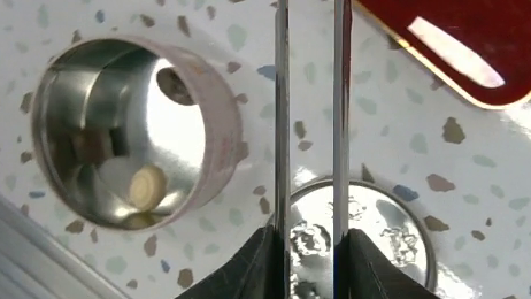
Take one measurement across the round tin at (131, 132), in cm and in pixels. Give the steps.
Physical size ≈ 14.8 cm
Edge pixels: (32, 132), (241, 132)
Size in pixels = 241 − 32 = 209 px
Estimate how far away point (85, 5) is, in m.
0.359
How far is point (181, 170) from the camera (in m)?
0.362
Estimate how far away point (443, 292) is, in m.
0.343
